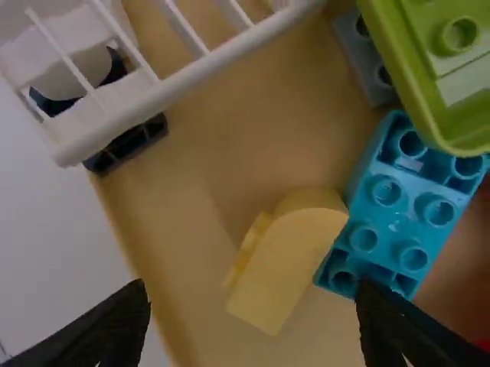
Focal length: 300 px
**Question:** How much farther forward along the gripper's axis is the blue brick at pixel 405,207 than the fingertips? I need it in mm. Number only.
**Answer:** 14

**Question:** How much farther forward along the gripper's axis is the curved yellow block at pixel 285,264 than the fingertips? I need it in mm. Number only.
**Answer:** 6

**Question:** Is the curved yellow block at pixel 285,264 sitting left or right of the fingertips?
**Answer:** right

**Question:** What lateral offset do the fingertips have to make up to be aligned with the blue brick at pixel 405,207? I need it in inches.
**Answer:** 1.9 right

